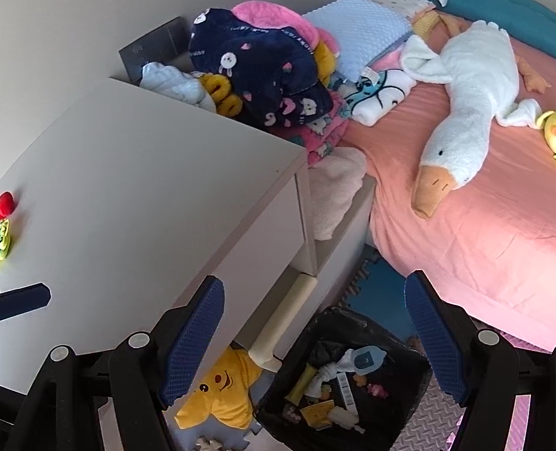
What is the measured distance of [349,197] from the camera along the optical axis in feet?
2.025

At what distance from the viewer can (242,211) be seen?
10.70 inches

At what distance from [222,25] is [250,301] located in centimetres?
52.9

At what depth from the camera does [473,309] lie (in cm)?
76.0

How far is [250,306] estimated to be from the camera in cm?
37.4

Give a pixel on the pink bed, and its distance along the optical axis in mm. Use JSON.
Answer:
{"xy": [536, 225], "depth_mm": 498}

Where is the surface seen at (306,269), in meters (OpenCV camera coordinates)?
(0.051, 0.081, 0.551)

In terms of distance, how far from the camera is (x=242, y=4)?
51.8 cm

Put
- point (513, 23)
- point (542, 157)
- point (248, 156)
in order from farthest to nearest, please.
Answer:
point (513, 23)
point (542, 157)
point (248, 156)

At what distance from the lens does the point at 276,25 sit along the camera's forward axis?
50.9 centimetres

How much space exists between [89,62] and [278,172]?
0.494 meters

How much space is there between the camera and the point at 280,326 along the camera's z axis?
1.718ft

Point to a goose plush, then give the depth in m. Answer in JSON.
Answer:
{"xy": [467, 117], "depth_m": 0.547}

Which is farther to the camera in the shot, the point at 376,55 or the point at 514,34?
the point at 514,34

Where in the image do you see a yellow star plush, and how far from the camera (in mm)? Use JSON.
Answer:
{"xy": [222, 396], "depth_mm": 773}

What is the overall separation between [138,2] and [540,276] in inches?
43.35

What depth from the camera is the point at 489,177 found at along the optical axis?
0.563 m

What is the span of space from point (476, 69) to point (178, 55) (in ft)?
2.541

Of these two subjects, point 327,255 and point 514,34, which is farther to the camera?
point 514,34

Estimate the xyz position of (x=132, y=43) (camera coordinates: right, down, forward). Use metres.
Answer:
(-0.323, -0.370, 0.498)
